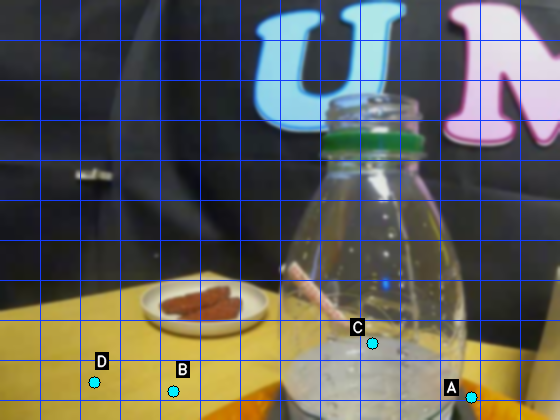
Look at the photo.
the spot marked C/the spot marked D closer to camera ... the spot marked C
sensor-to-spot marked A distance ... 10.5 cm
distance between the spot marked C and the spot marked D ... 41.3 cm
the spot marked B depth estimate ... 33.7 cm
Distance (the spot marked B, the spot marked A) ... 32.4 cm
